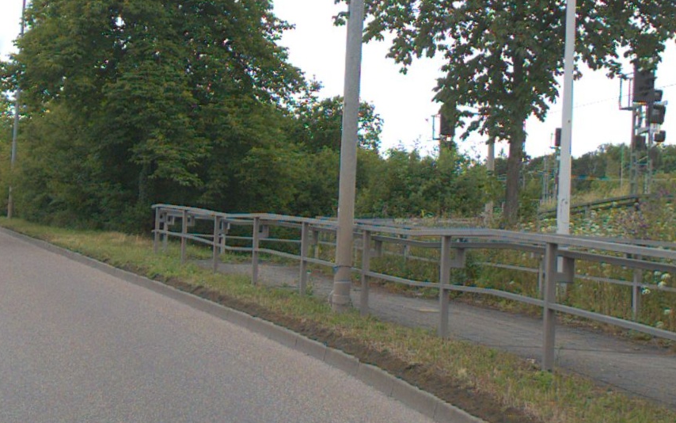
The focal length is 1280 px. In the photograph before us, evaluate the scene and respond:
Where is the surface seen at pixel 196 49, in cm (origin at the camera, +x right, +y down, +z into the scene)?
(-383, -419, 3449)

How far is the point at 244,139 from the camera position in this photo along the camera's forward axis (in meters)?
34.9

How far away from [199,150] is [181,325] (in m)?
18.5

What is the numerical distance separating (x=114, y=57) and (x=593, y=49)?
52.9 feet

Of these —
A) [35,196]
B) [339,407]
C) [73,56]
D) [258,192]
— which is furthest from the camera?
[35,196]

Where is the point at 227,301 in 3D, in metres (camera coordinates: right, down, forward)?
(-1.45, 1.12, 16.74)

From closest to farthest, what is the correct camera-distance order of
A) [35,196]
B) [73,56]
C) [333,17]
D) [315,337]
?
[315,337] < [333,17] < [73,56] < [35,196]

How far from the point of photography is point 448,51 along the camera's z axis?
82.1 feet

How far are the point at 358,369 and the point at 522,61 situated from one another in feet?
41.1

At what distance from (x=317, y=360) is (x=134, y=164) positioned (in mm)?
29388

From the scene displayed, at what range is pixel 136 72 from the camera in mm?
33282

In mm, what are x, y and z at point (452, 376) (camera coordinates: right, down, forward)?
(837, 1166, 9650)

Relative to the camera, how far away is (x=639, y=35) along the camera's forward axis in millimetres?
22346

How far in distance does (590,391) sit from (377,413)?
4.86 ft

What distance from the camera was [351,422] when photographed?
8959 mm

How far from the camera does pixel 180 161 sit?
108 feet

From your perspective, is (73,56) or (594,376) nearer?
(594,376)

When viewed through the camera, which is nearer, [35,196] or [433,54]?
[433,54]

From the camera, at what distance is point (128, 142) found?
1527 inches

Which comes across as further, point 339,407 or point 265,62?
point 265,62

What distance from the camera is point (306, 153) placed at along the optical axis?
138 ft

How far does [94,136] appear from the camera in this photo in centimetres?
3500

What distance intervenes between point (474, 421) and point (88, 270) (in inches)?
661
